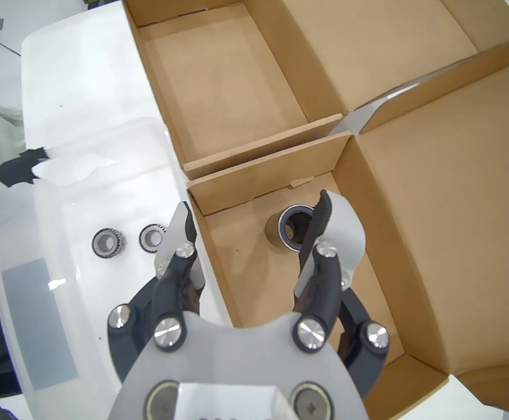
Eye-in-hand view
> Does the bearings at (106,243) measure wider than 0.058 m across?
no
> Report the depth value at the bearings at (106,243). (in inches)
approximately 9.6 in
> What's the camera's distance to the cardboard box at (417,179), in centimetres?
approximately 19.7 cm
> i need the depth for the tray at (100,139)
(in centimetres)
approximately 18.2 cm
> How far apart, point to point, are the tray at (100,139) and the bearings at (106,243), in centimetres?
approximately 13.7 cm
